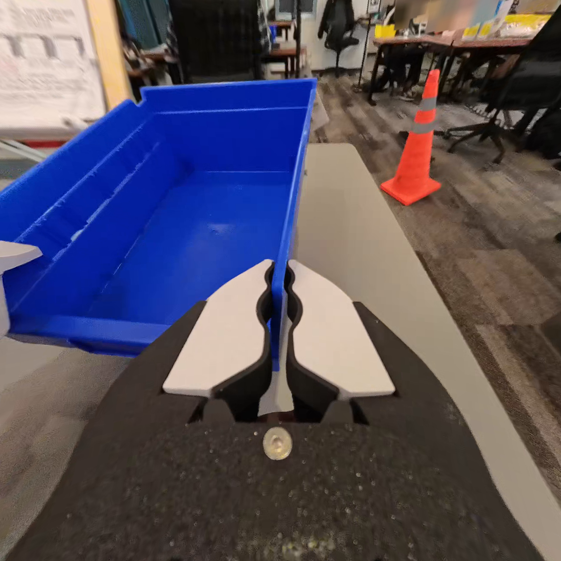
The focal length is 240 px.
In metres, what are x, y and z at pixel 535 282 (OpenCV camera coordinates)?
(1.312, 0.008, 1.212)

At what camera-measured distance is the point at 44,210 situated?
0.191 meters

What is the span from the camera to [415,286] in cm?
29.1

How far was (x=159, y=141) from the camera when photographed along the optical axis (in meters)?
0.304

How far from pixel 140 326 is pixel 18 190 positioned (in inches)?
5.96

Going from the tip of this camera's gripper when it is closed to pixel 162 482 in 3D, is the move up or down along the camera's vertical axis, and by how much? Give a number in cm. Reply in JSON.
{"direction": "down", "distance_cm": 4.7}

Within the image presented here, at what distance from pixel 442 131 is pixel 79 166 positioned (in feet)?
11.223

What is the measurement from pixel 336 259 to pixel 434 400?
0.898ft

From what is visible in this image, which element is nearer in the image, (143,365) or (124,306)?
(143,365)

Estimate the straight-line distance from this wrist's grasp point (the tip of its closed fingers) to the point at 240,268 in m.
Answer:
0.100

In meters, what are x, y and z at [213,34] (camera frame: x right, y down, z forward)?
(-0.368, -1.351, 1.293)

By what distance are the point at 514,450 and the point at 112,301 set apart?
36.2 cm

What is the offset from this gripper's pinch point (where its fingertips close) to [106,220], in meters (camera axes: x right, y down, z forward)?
(-0.175, -0.051, 0.094)

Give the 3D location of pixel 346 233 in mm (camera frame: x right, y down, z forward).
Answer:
(103, -72, 363)

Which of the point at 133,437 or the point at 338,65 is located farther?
the point at 338,65

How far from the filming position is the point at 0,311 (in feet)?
0.490

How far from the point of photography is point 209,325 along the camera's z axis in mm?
83

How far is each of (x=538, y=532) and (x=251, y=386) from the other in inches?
9.20

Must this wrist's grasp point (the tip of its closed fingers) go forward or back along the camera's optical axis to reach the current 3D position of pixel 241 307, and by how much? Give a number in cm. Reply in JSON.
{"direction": "back", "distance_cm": 5.2}

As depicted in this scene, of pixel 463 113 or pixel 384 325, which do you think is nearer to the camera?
pixel 384 325

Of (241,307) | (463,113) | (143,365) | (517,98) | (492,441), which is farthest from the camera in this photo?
(463,113)

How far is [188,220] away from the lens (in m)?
0.284

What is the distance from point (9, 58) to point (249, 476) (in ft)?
1.828

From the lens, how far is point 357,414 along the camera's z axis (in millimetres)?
60

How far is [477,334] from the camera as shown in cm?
103.0

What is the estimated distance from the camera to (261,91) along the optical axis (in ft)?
0.871

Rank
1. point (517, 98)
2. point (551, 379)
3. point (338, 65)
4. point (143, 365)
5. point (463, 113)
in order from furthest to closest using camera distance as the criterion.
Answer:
point (338, 65) → point (463, 113) → point (517, 98) → point (551, 379) → point (143, 365)
